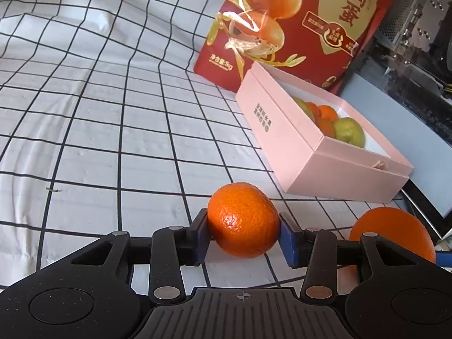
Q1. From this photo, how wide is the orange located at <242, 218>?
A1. 4 cm

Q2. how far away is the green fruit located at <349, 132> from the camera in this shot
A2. 36 cm

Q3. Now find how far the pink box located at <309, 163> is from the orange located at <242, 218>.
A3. 12 cm

